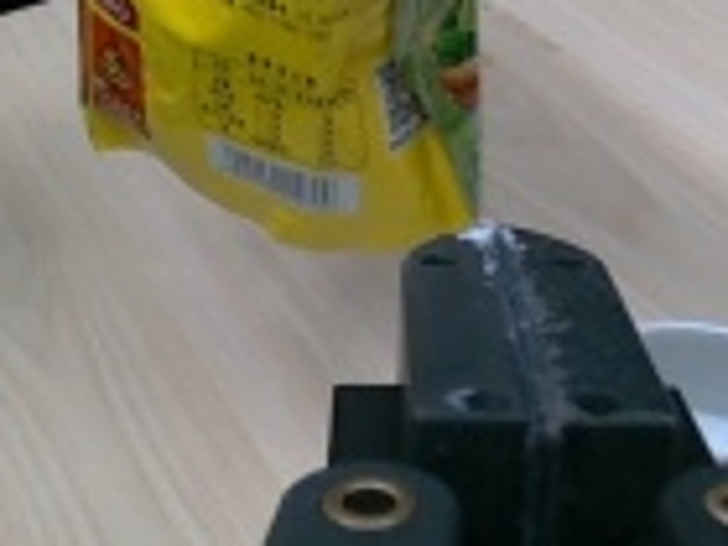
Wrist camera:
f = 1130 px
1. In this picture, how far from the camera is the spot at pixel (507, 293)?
Looks like 9.7 centimeters.
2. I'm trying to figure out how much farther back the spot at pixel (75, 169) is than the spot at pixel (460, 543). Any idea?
Roughly 33.0 centimeters farther from the camera.
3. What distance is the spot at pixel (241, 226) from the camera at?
Its depth is about 36.6 centimeters.
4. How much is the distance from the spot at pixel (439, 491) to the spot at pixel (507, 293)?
Somewhere around 2.9 centimeters.
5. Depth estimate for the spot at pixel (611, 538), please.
Around 7.8 centimeters.
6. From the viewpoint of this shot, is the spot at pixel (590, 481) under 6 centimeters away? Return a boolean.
False
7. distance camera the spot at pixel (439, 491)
I'd estimate 7.2 centimeters.
